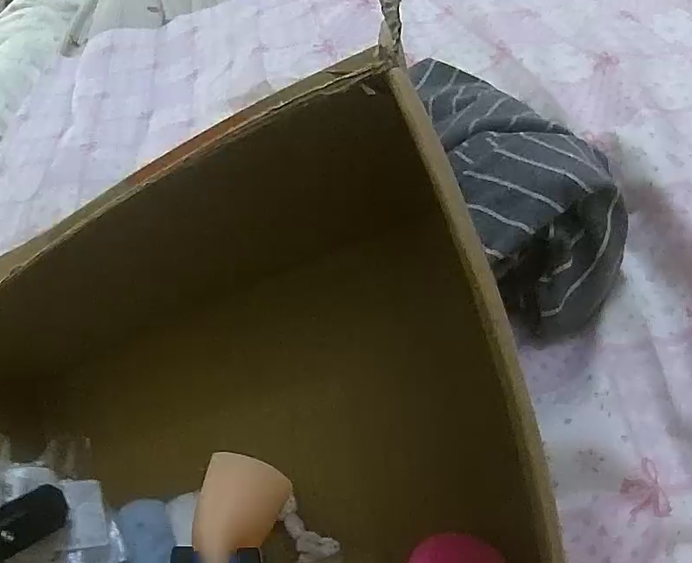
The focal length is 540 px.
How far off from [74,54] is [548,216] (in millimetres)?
821

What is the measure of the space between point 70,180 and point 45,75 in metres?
0.338

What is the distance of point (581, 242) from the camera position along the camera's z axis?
0.754ft

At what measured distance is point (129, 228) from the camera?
0.590 feet

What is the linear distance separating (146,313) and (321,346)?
8.8 cm

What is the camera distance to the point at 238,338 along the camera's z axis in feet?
0.828

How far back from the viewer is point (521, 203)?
225mm

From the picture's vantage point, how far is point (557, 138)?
0.241 meters

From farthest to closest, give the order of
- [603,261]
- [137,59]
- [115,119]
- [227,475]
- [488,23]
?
1. [137,59]
2. [115,119]
3. [488,23]
4. [603,261]
5. [227,475]

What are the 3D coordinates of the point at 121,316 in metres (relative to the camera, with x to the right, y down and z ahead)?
(-0.108, 0.014, 0.245)

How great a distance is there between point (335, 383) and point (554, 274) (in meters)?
0.112

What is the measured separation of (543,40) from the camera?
374mm

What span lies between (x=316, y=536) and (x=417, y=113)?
163 millimetres

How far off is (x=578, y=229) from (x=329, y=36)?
35.8 centimetres

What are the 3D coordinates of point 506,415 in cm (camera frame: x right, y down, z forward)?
(6.4, 4.8, 20.0)

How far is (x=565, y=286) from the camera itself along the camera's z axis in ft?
0.766

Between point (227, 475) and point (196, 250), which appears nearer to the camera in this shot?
point (227, 475)

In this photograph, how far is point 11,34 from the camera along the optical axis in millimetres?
831

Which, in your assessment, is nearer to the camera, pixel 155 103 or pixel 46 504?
pixel 46 504

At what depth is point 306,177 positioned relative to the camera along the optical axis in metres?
0.184

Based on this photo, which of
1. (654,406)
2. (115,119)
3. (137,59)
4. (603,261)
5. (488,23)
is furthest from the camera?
(137,59)

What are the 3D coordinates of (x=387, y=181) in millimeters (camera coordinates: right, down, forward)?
(16, -37, 197)

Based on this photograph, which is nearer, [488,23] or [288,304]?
[288,304]
